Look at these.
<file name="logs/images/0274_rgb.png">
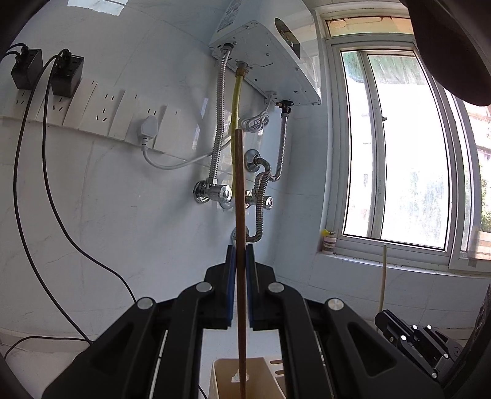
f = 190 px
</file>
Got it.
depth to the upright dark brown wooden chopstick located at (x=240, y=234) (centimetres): 12.1
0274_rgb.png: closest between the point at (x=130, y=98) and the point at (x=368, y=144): point at (x=130, y=98)
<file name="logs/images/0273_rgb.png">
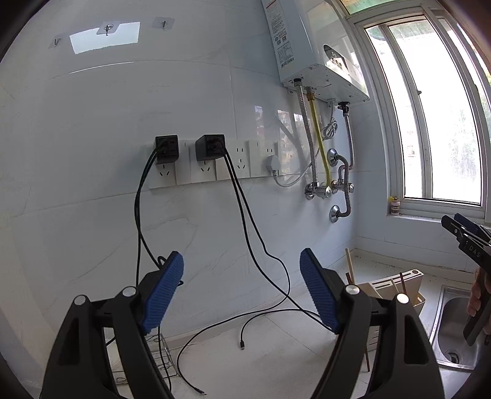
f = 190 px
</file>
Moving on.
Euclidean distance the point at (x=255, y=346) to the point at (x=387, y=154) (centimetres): 85.4
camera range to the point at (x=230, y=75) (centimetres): 39.1
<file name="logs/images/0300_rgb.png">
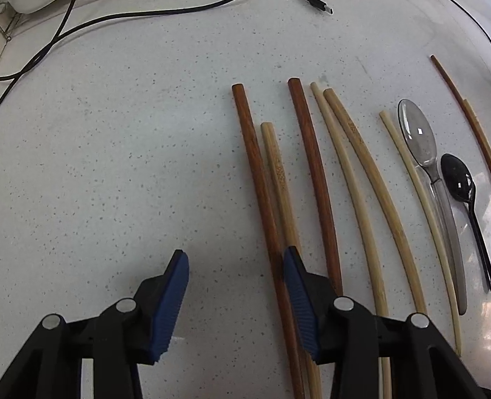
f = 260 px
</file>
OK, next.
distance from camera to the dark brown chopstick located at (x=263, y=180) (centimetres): 14.0
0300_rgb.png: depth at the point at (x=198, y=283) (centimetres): 12.8
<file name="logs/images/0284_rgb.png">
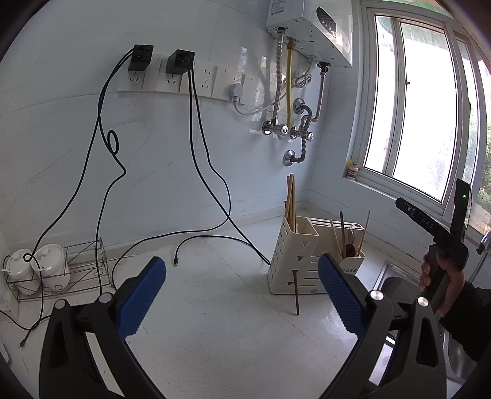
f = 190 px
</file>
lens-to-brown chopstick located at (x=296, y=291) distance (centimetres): 35.6
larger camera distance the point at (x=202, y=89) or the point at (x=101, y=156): point at (x=202, y=89)
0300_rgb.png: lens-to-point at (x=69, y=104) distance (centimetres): 14.5
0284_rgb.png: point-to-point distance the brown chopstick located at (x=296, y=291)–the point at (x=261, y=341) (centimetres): 12.9
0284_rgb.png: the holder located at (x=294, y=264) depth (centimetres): 35.7
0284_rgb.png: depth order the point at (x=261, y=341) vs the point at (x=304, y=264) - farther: point at (x=304, y=264)
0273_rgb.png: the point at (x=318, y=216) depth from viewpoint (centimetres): 59.3
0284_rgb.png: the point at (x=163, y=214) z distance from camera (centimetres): 46.7
